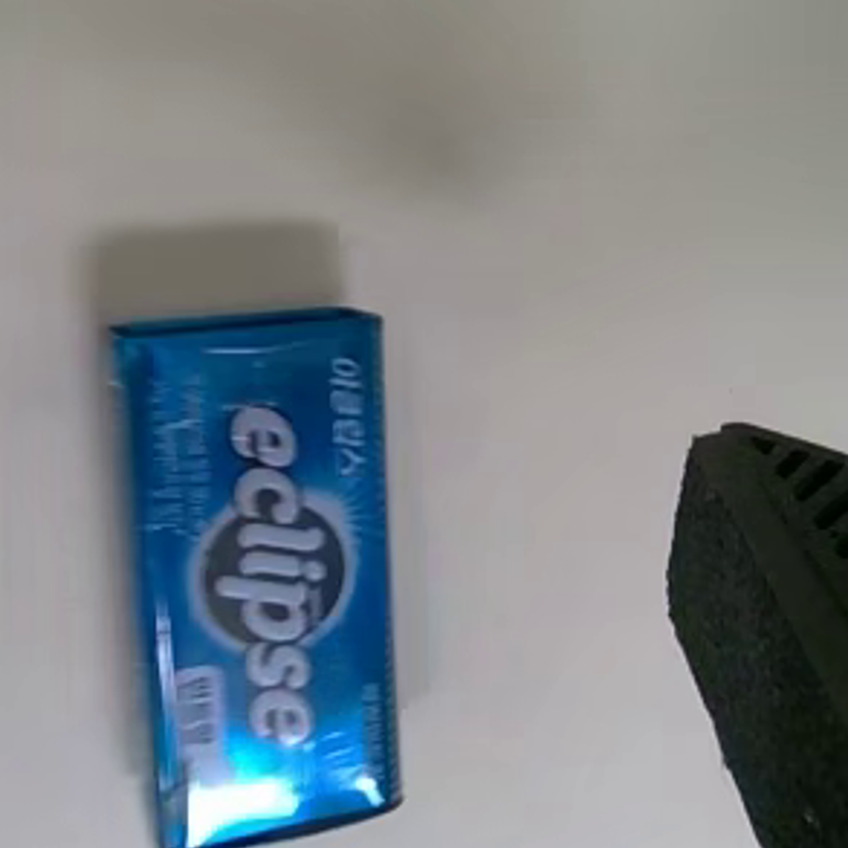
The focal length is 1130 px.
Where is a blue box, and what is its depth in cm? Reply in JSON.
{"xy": [253, 412], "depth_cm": 16.1}
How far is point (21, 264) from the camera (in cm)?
16.6
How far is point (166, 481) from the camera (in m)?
0.158
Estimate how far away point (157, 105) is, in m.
0.169
